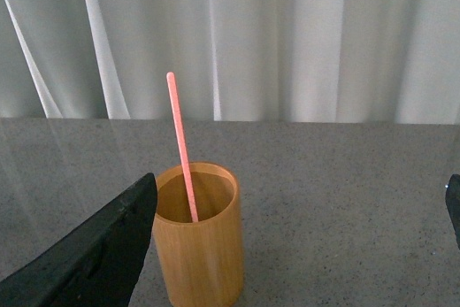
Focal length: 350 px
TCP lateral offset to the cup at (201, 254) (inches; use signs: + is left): 2.4
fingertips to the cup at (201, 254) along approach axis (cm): 11.4
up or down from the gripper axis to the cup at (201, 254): down
